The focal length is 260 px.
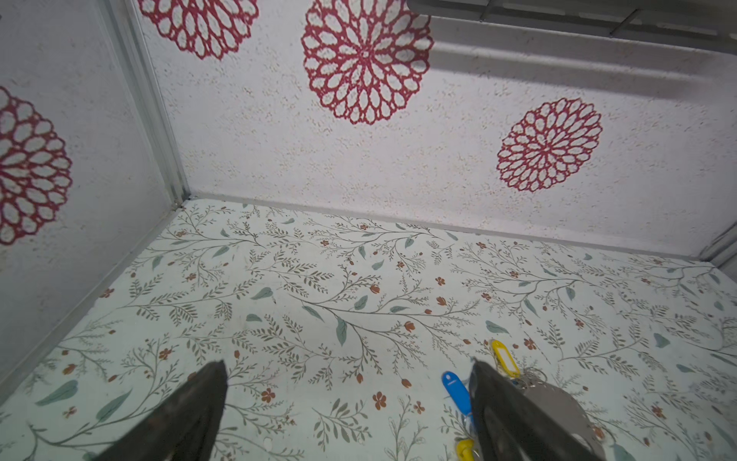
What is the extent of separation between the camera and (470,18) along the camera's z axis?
0.31m

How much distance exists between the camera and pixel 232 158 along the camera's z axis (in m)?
0.54

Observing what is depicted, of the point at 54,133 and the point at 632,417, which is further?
the point at 54,133

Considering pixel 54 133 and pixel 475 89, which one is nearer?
pixel 54 133

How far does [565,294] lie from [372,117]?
445mm

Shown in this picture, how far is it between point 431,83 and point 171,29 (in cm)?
43.2

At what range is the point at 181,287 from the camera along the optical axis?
38.5cm

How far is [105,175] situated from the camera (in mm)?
425

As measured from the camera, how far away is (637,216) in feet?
1.80

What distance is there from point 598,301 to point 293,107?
618 millimetres

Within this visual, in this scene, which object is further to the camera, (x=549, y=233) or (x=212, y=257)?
(x=549, y=233)

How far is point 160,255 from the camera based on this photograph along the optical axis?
1.407 ft

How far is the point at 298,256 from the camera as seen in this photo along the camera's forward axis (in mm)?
451

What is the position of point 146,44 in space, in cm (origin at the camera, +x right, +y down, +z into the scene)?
(-33.4, -28.9, 43.1)

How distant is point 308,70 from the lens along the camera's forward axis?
17.30 inches

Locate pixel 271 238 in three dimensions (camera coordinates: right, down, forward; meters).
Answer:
(-0.139, 0.018, 0.480)

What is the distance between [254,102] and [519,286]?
0.56m

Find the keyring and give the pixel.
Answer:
(559,407)
